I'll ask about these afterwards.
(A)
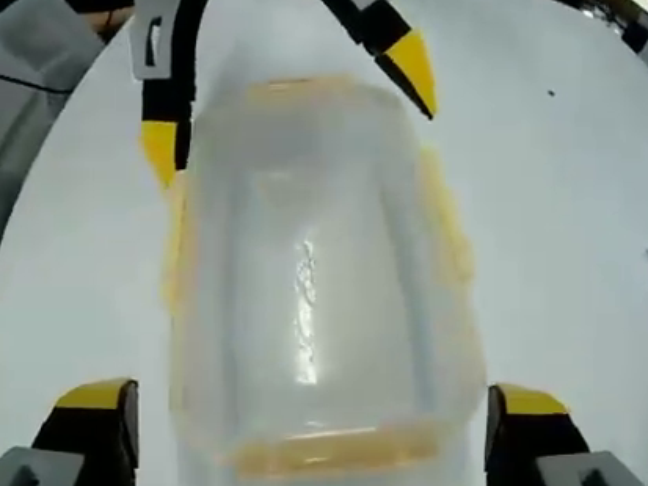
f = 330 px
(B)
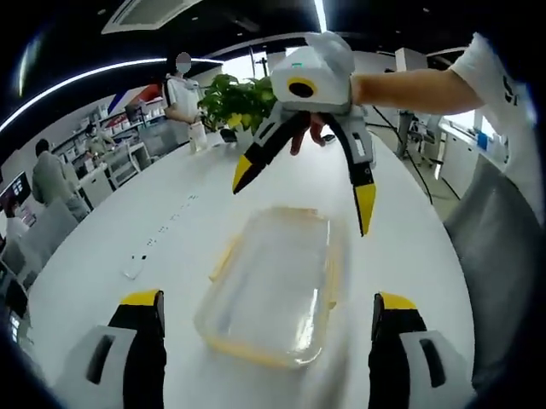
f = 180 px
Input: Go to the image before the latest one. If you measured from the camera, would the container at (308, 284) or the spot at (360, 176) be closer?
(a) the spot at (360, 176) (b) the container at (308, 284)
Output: b
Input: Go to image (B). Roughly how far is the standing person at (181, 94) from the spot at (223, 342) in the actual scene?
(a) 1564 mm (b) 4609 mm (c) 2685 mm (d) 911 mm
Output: a
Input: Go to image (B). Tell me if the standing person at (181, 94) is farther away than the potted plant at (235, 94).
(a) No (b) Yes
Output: b
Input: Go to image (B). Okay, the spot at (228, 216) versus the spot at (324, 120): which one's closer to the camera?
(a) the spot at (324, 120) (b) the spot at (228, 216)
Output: a
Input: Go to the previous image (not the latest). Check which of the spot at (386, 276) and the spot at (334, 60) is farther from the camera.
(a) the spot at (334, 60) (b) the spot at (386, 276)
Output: a
